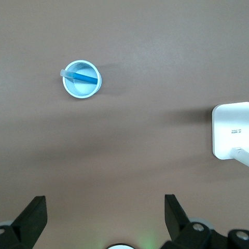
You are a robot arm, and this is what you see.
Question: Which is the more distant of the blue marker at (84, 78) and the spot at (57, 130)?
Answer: the spot at (57, 130)

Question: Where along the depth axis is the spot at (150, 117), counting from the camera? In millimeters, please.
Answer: 600 millimeters

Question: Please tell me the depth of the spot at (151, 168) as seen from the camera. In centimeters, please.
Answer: 64 centimeters

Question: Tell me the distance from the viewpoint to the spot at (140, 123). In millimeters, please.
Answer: 604 millimeters

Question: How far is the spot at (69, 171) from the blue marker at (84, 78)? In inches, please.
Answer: 12 inches

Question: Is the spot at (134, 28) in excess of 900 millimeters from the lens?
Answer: no

